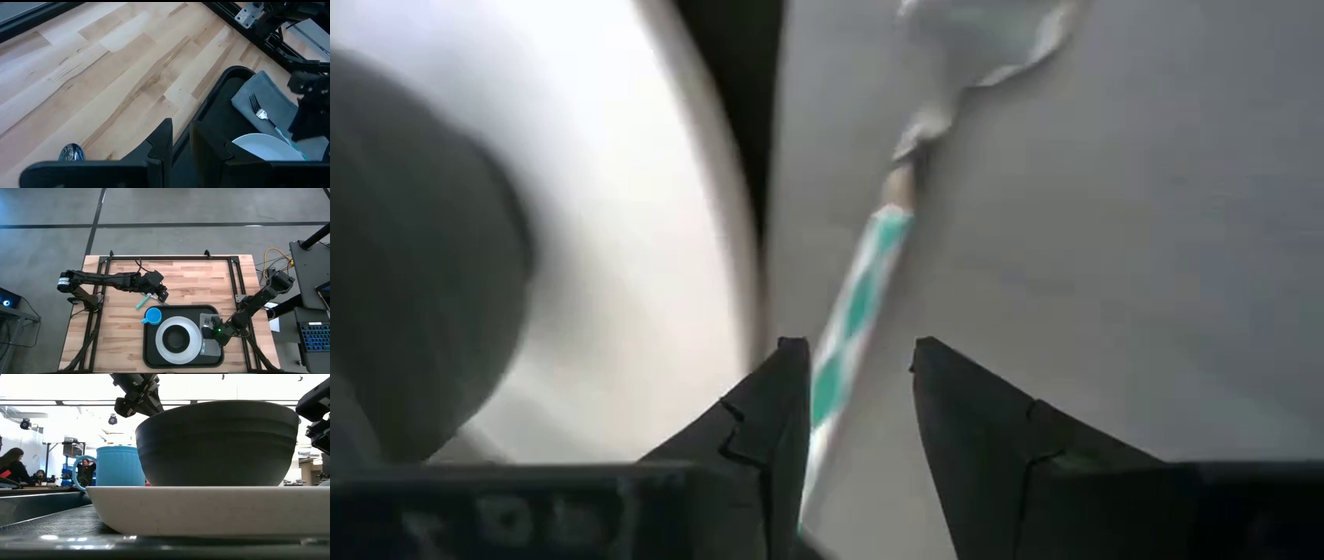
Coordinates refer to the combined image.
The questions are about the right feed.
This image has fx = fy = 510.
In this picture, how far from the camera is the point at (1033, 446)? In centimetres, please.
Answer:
Looks like 6.3 centimetres.
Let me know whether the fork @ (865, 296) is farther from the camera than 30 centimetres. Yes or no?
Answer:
no
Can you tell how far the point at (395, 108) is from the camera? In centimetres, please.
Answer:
Its depth is about 14.1 centimetres.
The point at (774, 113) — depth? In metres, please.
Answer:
0.121 metres.
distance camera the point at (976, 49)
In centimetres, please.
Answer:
The camera is 9.3 centimetres from the point at (976, 49).
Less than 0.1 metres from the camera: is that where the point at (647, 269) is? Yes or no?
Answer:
no
